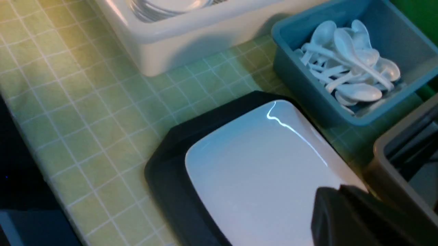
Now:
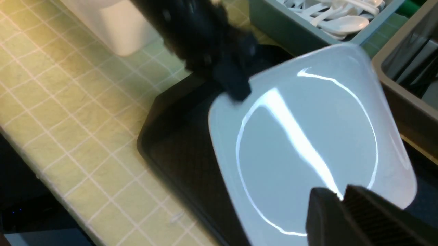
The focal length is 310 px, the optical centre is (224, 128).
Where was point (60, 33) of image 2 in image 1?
[90, 38]
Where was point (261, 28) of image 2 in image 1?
[281, 76]
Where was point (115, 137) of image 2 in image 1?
[125, 157]
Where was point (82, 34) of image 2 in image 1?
[112, 44]
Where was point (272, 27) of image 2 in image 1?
[291, 80]
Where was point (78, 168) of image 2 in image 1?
[85, 181]
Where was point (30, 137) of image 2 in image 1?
[45, 140]
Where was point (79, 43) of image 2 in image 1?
[107, 53]
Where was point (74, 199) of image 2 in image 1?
[76, 211]
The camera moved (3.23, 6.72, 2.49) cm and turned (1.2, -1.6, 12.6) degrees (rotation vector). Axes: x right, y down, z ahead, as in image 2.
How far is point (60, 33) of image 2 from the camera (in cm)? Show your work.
In image 1: (90, 38)
Lens distortion: small
Corrected for the turn = (90, 38) rotated by (-1.2, 1.6, -12.6) degrees = (85, 76)
Disparity in y = 76 - 33 = 43 px
Pixels from centre = 76 - 128 = -52 px
Depth = (focal length × move down - pixels from centre × move ahead) / disparity = (310 × 6.72 - (-52) × 2.49) / 43 = (2083.2 - (-129.48)) / 43 = 2212.68 / 43 = 51.5 cm
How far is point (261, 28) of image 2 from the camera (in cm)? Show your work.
In image 1: (281, 76)
Lens distortion: small
Corrected for the turn = (281, 76) rotated by (-1.2, 1.6, -12.6) degrees = (278, 70)
Disparity in y = 70 - 28 = 42 px
Pixels from centre = 70 - 128 = -58 px
Depth = (focal length × move down - pixels from centre × move ahead) / disparity = (310 × 6.72 - (-58) × 2.49) / 42 = (2083.2 - (-144.42)) / 42 = 2227.62 / 42 = 53.0 cm
